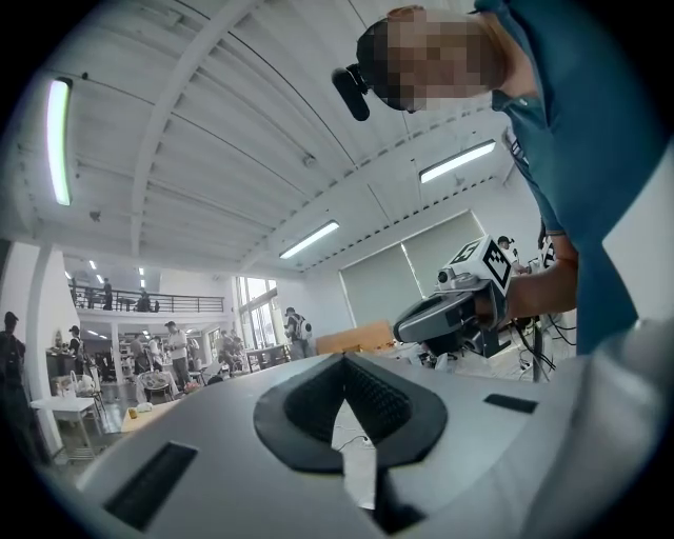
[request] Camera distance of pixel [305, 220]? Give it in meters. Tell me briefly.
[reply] The depth is 2.42 metres.
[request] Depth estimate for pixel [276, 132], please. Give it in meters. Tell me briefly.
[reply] Looks like 1.08 metres.
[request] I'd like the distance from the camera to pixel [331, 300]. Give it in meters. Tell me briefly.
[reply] 4.08 metres.
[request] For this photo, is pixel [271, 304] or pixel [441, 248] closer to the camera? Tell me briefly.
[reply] pixel [441, 248]
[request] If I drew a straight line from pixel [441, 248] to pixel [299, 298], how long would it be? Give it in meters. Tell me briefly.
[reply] Just about 3.88 metres.
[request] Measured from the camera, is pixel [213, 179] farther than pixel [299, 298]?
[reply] no
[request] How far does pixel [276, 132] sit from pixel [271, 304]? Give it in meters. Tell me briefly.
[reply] Around 4.76 metres, point to point.
